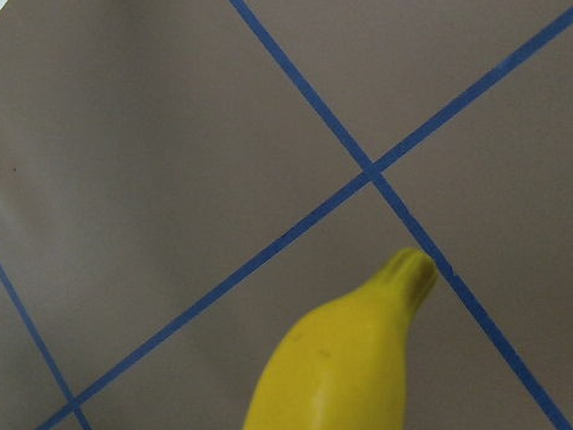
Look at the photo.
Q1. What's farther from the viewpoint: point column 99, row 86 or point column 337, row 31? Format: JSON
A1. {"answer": "point column 99, row 86"}

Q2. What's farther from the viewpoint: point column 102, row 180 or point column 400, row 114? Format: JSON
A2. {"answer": "point column 102, row 180"}

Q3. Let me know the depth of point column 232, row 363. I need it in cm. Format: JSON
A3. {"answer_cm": 52.5}

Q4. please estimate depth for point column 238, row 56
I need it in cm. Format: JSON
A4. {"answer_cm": 50.8}

